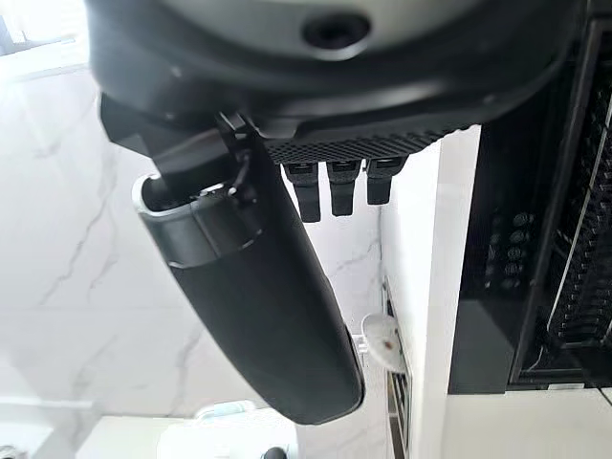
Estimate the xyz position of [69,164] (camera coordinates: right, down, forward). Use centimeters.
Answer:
(-73.5, -23.1, 90.1)

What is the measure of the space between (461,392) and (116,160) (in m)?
1.043

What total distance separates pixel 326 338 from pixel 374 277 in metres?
0.898

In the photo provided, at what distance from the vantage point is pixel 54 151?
0.887 meters

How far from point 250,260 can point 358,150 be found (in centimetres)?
5.0

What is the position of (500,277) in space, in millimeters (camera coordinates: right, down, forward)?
(240, 47, 357)

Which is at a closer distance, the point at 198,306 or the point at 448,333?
the point at 198,306

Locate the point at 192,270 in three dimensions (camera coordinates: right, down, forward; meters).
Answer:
(-0.025, 0.007, 0.064)

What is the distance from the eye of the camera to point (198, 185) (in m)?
0.059

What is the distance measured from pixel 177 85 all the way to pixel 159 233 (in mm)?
30

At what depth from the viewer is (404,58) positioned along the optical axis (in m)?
0.043

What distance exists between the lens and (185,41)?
0.040 metres

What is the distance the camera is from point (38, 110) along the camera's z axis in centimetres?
84.4

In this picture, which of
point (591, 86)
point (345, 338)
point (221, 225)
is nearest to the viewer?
point (221, 225)

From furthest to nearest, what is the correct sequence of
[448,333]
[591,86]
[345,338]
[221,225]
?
[448,333] > [591,86] > [345,338] > [221,225]

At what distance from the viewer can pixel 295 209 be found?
0.076 metres

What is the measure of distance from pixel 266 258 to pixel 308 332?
25mm

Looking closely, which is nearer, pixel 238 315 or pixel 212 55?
pixel 212 55

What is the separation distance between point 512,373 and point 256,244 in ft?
1.698

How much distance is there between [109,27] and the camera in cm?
4.0

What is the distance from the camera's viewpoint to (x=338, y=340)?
0.287ft

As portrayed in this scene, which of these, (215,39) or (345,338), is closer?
(215,39)

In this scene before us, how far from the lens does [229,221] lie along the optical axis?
0.198 feet
